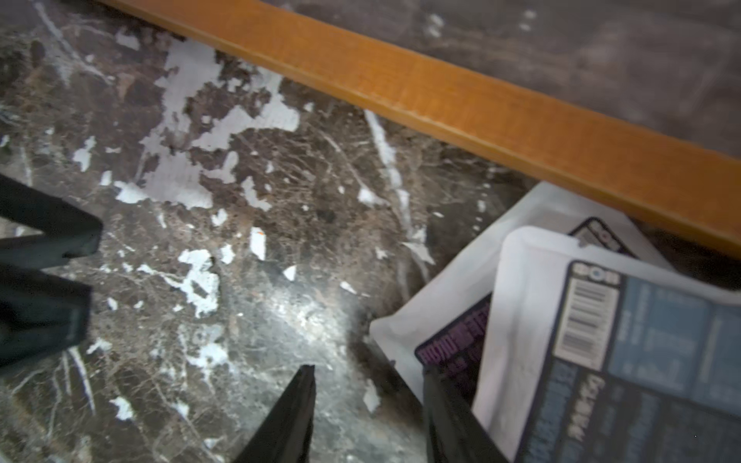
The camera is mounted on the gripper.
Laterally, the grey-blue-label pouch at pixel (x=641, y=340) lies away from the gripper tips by 85 millimetres right.
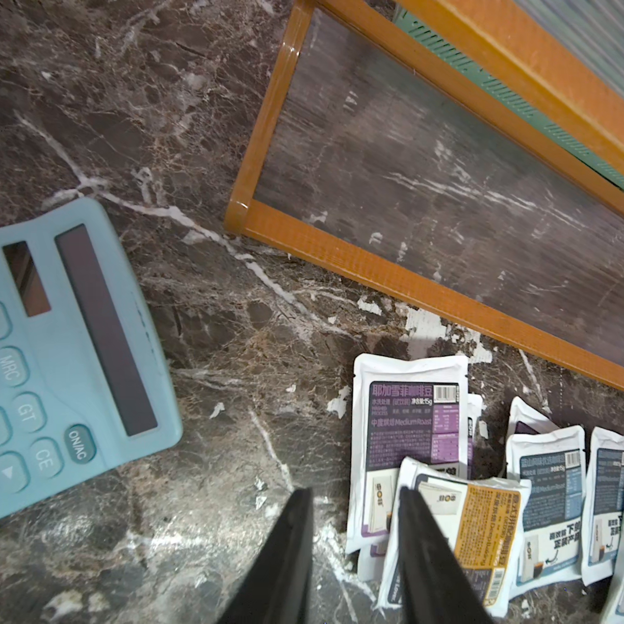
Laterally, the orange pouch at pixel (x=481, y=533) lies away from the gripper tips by 88 millimetres right.
